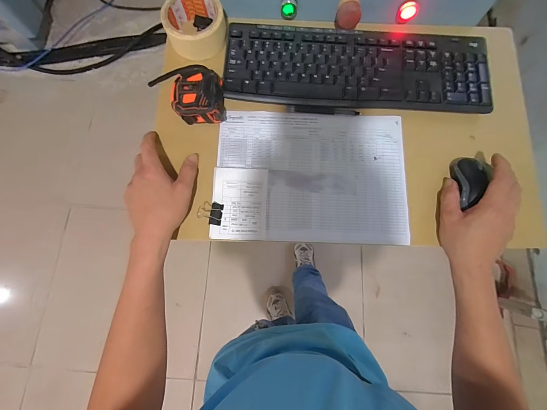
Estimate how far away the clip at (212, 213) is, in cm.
40.7
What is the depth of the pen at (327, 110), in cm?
44.4
